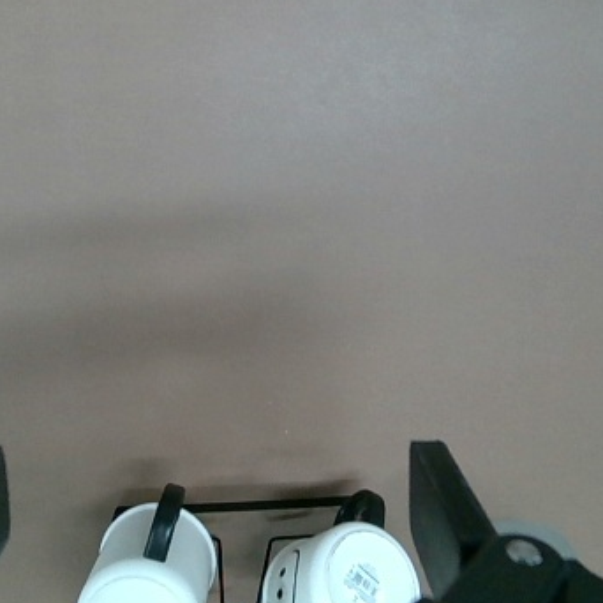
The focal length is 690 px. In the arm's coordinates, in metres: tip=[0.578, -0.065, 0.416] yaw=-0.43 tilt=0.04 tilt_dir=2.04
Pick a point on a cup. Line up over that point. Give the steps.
Cup: at (150, 579)
Where the gripper would land: (253, 232)
Offset right in the image: about -0.069 m
Offset up in the image: about -0.215 m
Image right, in the arm's axes = (cos(yaw), sin(yaw)) = (cos(-0.43), sin(-0.43)) = (0.909, -0.417)
Image up, in the arm's axes = (-sin(yaw), cos(yaw)) = (0.417, 0.909)
Move = offset right * image right + offset up * image up = -0.069 * (0.909, -0.417) + (-0.215) * (0.417, 0.909) = (-0.152, -0.167) m
Goal = tip + move = (0.578, -0.065) + (-0.152, -0.167) = (0.426, -0.232) m
Distance to move = sqrt((-0.152)^2 + (-0.167)^2) = 0.226 m
Already lined up (within 0.02 m)? 0.226 >= 0.02, so no
